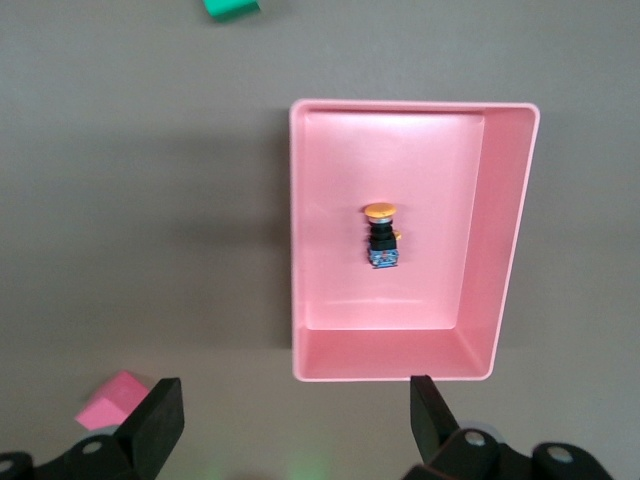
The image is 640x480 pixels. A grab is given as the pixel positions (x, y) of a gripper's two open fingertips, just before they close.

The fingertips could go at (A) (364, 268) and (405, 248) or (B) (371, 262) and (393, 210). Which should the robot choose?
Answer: A

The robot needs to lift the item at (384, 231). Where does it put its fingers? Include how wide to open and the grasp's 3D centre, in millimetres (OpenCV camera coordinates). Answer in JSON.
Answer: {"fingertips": [[360, 236], [408, 231]], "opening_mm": 63, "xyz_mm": [81, -10, 505]}

